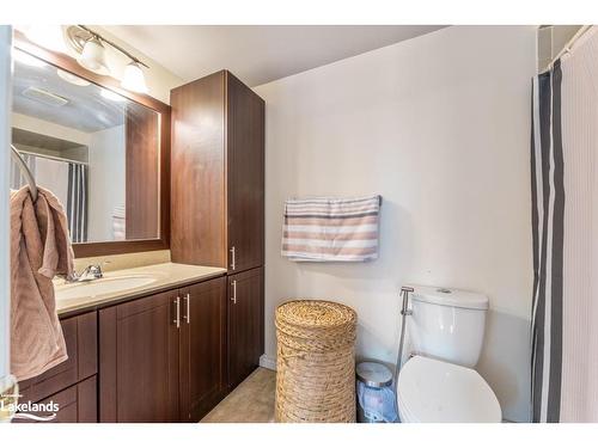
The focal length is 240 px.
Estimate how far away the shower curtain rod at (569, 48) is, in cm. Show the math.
Endpoints: (544, 69), (594, 25)
Real size ≈ 25.5 cm
Size in pixels = √((594 - 544)² + (69 - 25)²) = 67 px
Distance = focal length × real size / size in pixels = 240 × 25.5 / 67 = 91.3 cm
